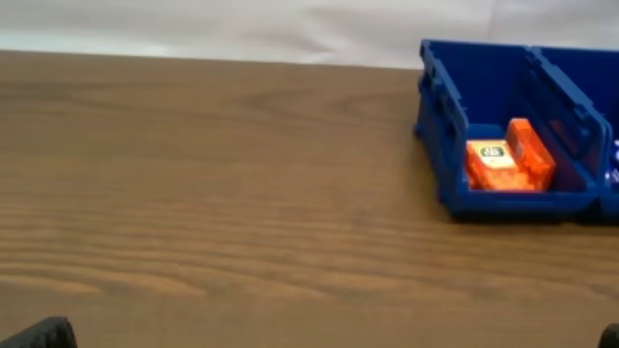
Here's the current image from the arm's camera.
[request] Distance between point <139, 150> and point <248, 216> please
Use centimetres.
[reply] 12.5cm
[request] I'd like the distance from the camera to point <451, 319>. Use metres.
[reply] 0.310m
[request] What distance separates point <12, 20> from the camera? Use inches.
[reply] 22.5in
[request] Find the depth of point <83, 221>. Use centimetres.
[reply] 36.6cm
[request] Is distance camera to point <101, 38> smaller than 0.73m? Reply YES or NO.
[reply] YES
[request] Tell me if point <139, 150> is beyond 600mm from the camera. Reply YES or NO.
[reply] NO
